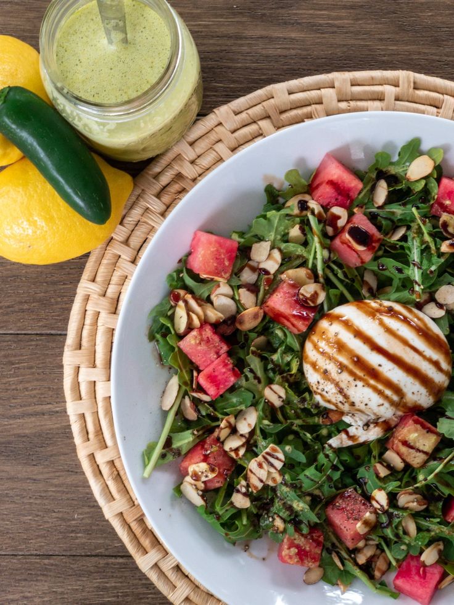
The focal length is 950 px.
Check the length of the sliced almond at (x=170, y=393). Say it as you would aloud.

two centimetres

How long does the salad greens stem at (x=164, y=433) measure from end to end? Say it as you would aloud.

five centimetres

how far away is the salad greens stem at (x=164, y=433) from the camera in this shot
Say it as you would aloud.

forty-eight centimetres

